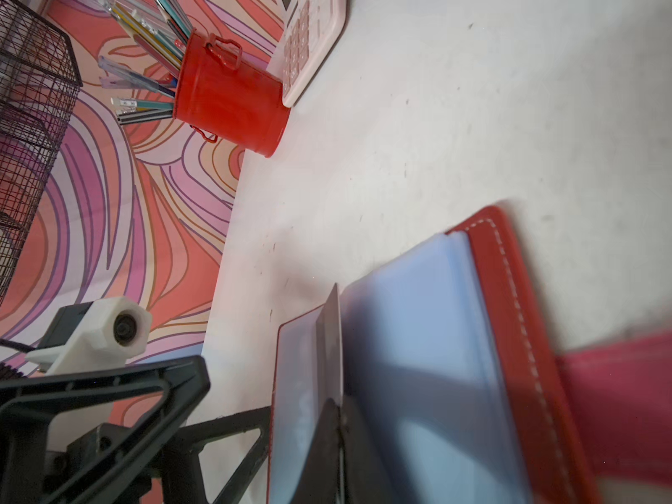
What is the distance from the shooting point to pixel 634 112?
0.211 ft

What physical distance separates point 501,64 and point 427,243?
63 mm

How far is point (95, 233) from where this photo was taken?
1.605 ft

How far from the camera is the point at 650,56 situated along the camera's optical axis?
65 millimetres

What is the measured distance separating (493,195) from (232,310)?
1.120ft

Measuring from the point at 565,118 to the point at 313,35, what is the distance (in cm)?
25.6

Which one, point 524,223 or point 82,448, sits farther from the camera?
point 82,448

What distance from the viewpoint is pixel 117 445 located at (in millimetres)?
99

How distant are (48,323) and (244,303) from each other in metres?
0.37

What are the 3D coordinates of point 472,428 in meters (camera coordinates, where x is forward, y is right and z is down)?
(0.073, 0.035, 0.043)

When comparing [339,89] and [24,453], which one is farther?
[339,89]

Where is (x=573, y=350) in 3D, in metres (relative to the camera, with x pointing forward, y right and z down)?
(0.065, 0.055, 0.021)

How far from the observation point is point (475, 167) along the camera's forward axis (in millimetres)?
98

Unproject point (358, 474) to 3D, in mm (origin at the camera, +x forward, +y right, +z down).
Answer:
(62, 5, 46)

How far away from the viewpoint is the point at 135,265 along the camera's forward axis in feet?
1.68

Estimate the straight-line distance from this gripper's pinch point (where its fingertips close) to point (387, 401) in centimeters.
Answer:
1.7

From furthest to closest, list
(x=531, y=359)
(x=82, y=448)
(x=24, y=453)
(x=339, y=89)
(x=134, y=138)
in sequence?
(x=134, y=138) > (x=339, y=89) > (x=82, y=448) > (x=24, y=453) > (x=531, y=359)

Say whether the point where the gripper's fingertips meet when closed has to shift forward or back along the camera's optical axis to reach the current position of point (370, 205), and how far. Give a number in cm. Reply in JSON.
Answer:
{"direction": "forward", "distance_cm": 5.3}

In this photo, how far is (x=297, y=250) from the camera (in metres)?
0.22

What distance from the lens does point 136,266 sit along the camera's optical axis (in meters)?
0.51

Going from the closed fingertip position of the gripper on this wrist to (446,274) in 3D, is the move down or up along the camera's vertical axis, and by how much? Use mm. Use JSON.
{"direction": "up", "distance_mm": 44}

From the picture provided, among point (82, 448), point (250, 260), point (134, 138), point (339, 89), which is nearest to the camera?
point (82, 448)

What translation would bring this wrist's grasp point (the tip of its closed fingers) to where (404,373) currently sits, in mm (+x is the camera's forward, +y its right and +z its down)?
(0, 22, -12)

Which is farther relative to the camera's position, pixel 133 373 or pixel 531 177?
pixel 133 373

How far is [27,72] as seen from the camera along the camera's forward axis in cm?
43.9

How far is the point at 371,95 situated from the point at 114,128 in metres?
0.57

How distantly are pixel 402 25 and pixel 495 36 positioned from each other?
7.9cm
